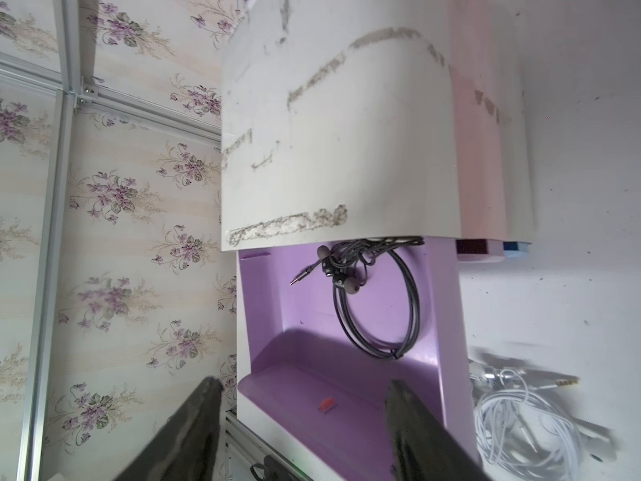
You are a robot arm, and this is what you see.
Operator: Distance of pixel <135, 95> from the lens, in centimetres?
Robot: Estimated at 61.3 cm.
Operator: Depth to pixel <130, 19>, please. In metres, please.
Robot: That's 0.453 m.
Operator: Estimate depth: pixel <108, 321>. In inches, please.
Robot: 22.2 in from the camera.
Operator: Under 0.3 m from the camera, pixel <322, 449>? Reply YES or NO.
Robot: YES
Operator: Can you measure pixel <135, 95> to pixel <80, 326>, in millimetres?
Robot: Somewhere around 506 mm.
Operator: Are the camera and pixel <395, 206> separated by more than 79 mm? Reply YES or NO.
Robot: YES
